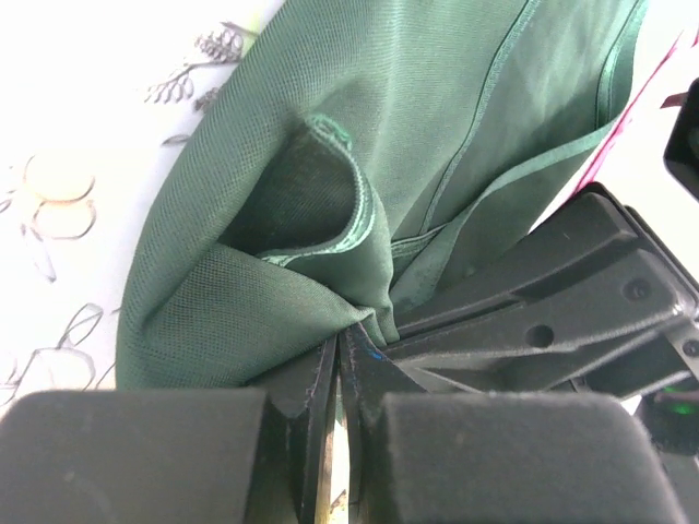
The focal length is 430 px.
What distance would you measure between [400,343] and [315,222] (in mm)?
69

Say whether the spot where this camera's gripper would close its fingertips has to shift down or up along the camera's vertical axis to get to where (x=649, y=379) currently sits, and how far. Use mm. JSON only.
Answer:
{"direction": "down", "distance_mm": 22}

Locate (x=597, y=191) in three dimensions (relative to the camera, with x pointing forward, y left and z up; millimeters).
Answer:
(161, -97, 28)

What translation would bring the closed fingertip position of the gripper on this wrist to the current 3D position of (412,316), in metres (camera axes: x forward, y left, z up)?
(0.014, -0.029, -0.001)

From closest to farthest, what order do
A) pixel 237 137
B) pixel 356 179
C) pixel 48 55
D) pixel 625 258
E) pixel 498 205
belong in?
pixel 48 55 → pixel 237 137 → pixel 356 179 → pixel 625 258 → pixel 498 205

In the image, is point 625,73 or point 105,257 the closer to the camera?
point 105,257

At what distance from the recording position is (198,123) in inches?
3.28

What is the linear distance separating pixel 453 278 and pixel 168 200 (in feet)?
0.43

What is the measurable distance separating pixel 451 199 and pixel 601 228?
0.184 feet

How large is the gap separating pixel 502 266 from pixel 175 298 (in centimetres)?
12.1

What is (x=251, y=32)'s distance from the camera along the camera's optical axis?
0.08 metres

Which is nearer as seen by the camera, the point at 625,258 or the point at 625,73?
the point at 625,258

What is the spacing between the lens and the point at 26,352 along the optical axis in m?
0.08

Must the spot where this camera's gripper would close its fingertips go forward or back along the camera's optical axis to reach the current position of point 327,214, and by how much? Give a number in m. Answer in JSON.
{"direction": "back", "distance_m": 0.039}

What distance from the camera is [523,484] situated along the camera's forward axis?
0.03 m

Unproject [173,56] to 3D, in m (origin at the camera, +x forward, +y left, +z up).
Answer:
(0.073, 0.029, 0.036)

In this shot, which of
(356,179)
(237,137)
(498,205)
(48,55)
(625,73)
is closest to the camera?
(48,55)

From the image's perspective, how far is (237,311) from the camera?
94mm

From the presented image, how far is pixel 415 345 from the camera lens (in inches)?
6.12

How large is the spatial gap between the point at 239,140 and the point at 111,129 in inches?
0.87

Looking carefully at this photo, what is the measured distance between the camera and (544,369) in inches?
6.33

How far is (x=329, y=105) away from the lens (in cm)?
9.6

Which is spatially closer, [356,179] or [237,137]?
[237,137]

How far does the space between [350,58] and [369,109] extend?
0.057 feet

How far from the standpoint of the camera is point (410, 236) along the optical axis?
17.1 cm

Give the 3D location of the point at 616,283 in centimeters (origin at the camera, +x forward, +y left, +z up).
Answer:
(13.9, -9.0, -0.6)

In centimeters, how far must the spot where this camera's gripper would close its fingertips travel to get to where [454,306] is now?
4.5
